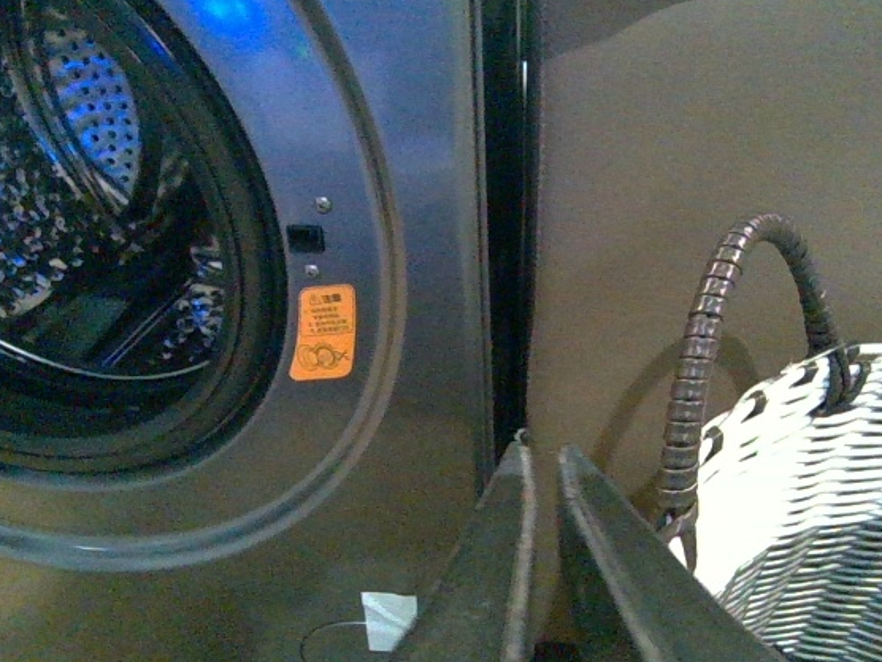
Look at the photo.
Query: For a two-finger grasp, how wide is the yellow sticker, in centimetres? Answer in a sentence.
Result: From the image, the width of the yellow sticker is estimated at 3.3 centimetres.
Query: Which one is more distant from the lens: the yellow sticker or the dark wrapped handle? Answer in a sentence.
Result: Of the yellow sticker and the dark wrapped handle, the one sitting further away is the yellow sticker.
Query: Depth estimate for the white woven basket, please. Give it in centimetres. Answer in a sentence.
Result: Looking through the camera, the white woven basket is about 35.5 centimetres away.
